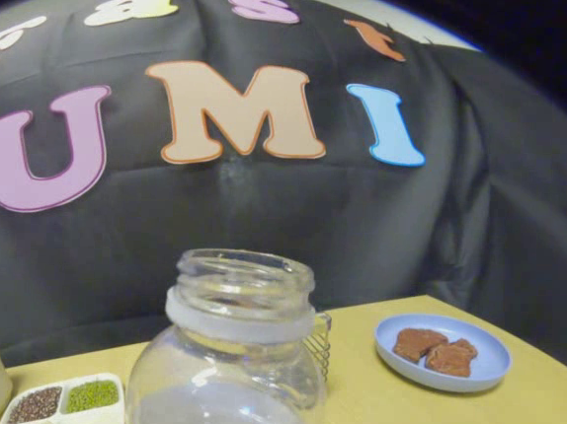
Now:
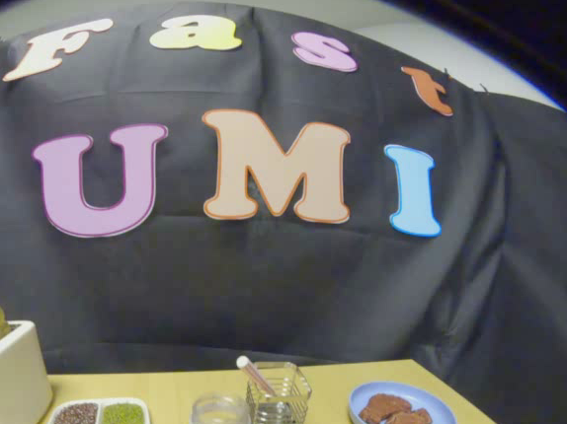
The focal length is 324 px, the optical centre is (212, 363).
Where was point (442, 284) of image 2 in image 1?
[439, 216]
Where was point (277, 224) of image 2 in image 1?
[247, 164]
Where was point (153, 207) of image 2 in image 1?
[106, 164]
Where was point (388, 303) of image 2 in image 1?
[388, 239]
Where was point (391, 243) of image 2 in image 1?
[377, 174]
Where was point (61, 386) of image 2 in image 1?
[23, 376]
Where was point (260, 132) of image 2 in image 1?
[210, 78]
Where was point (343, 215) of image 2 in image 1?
[318, 150]
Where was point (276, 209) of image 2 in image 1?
[243, 148]
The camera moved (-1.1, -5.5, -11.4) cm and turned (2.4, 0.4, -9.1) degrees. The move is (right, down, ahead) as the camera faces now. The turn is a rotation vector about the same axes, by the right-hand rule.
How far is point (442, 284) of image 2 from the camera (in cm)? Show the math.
Match in image 1: (439, 216)
Lens distortion: too large to triangulate
Estimated depth ≈ 74.3 cm
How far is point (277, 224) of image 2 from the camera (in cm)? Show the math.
Match in image 1: (247, 164)
Lens distortion: too large to triangulate
Estimated depth ≈ 65.3 cm
